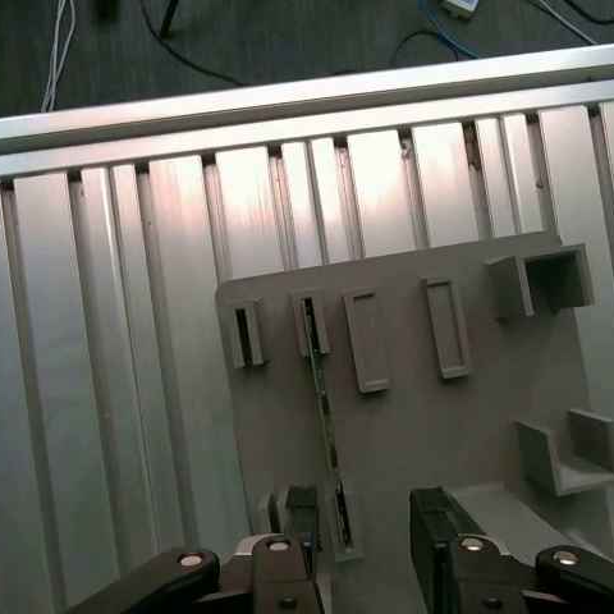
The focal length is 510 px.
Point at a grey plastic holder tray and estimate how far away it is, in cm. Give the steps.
Pixel: (456, 376)
Endpoints: (241, 459), (587, 404)
Size in the image = √((587 − 241)² + (459 − 404)²) = 350 px
Actual size ≈ 20.5 cm
Depth = focal length × actual size / size in the image = 510 × 20.5 / 350 = 29.9 cm
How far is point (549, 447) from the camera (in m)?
0.256
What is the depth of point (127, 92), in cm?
111.8
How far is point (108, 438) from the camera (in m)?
0.295
